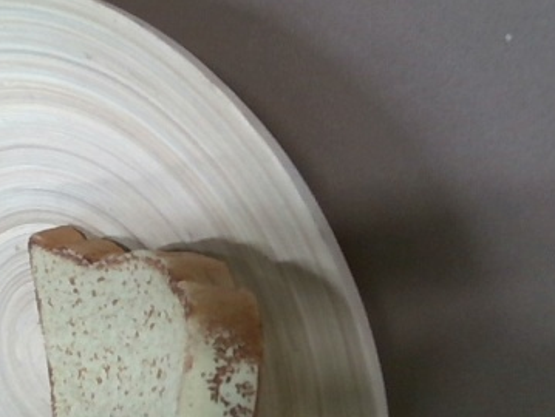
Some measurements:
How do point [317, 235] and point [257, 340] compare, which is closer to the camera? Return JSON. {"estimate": "point [257, 340]"}
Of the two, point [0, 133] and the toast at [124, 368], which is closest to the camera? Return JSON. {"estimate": "toast at [124, 368]"}
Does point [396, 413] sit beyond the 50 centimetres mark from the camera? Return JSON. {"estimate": false}
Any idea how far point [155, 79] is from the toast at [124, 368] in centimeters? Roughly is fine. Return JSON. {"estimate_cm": 9}
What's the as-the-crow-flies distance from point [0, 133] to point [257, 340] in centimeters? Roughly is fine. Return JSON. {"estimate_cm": 16}
